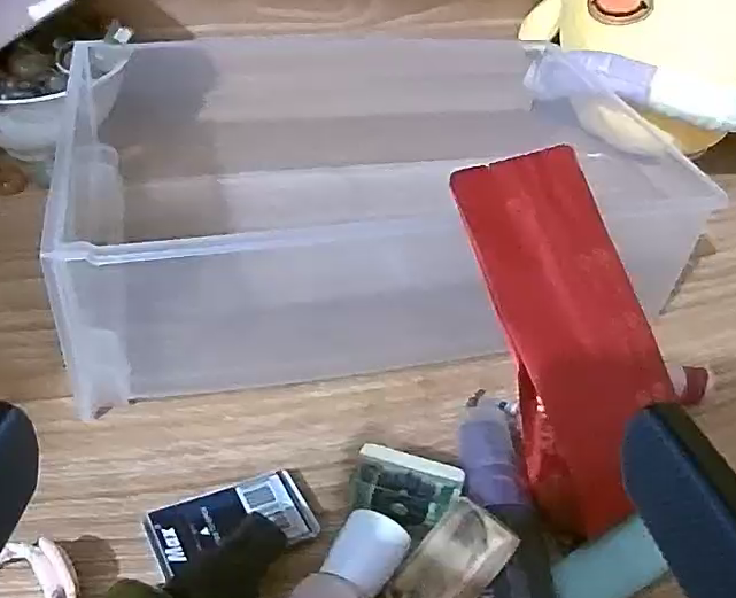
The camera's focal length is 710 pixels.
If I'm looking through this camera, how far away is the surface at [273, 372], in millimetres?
That's 256 millimetres.

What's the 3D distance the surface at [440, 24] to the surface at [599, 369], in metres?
It's about 0.327 metres.

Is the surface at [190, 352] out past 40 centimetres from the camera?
No

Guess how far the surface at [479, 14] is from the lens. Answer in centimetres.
Around 46.9 centimetres.

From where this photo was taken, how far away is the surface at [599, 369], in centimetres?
I'd estimate 22.0 centimetres.

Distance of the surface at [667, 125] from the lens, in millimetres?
Looks like 376 millimetres.

